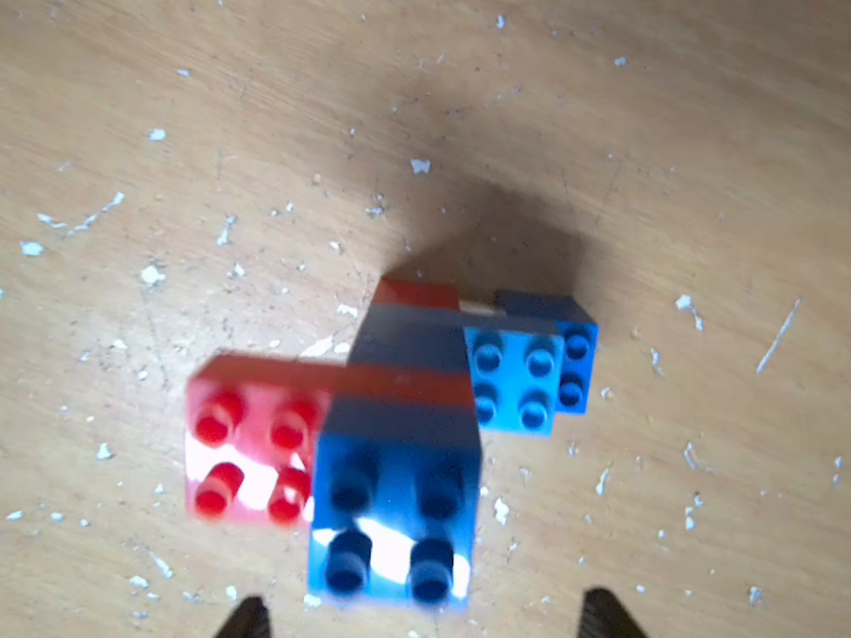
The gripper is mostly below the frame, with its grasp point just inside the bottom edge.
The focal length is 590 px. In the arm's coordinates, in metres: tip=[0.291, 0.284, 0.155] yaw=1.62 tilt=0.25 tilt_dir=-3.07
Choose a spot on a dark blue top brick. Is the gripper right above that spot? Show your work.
Dark blue top brick: pixel (395, 517)
Spot straight below the gripper: (413, 577)
Offset right in the picture ≈ -0.003 m
Offset up in the picture ≈ 0.009 m
Picture right, in the arm's axes = (cos(yaw), sin(yaw)) = (cos(1.62), sin(1.62)) = (-0.049, 0.999)
Picture up, in the arm's axes = (-sin(yaw), cos(yaw)) = (-0.999, -0.049)
Move = offset right * picture right + offset up * picture up = -0.003 * (-0.049, 0.999) + 0.009 * (-0.999, -0.049) = (-0.009, -0.003) m
Target = tip + move = (0.291, 0.284) + (-0.009, -0.003) = (0.282, 0.281) m
Distance to move = sqrt((-0.009)^2 + (-0.003)^2) = 0.009 m
Lined up (within 0.02 m)? 0.009 < 0.02, so yes
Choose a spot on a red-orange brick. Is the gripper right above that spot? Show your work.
Red-orange brick: pixel (253, 442)
Spot straight below the gripper: (413, 577)
Offset right in the picture ≈ -0.034 m
Offset up in the picture ≈ 0.013 m
Picture right, in the arm's axes = (cos(yaw), sin(yaw)) = (cos(1.62), sin(1.62)) = (-0.049, 0.999)
Picture up, in the arm's axes = (-sin(yaw), cos(yaw)) = (-0.999, -0.049)
Move = offset right * picture right + offset up * picture up = -0.034 * (-0.049, 0.999) + 0.013 * (-0.999, -0.049) = (-0.011, -0.035) m
Target = tip + move = (0.291, 0.284) + (-0.011, -0.035) = (0.280, 0.249) m
Distance to move = sqrt((-0.011)^2 + (-0.035)^2) = 0.037 m
Lined up (within 0.02 m)? 0.037 >= 0.02, so no
